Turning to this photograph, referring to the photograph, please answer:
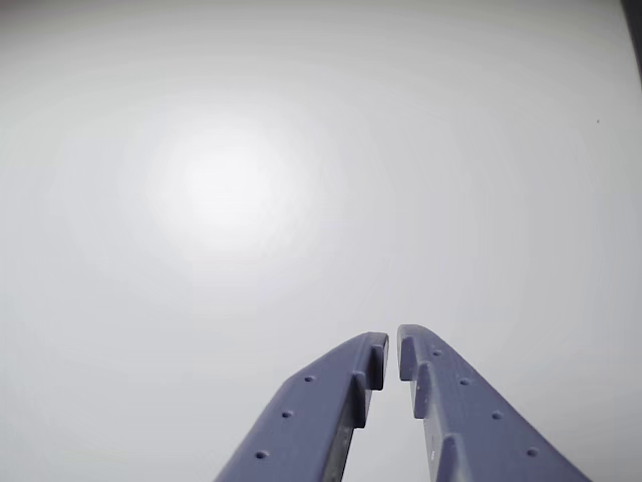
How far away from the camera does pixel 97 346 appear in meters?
0.281

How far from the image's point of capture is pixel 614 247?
0.297 meters

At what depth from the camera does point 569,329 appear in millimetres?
289

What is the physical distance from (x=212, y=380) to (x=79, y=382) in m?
0.089

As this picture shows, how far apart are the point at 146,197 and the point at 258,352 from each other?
109 millimetres

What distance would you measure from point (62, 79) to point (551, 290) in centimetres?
33.5

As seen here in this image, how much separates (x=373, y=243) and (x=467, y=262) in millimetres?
52

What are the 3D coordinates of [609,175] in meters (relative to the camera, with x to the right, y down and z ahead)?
(0.151, -0.038, 0.302)

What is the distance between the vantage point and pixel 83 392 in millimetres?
278

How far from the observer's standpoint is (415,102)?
0.994ft

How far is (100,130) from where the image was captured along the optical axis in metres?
0.298

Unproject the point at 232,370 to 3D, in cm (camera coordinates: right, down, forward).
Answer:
(-6.9, 7.1, 28.1)

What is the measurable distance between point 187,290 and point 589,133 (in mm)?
252

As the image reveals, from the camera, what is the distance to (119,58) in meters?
0.304

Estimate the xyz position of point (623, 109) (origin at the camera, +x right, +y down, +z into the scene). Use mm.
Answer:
(169, -82, 309)

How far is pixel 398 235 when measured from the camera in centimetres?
29.3

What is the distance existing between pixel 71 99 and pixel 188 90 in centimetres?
8.6

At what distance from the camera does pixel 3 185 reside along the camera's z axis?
0.293 metres
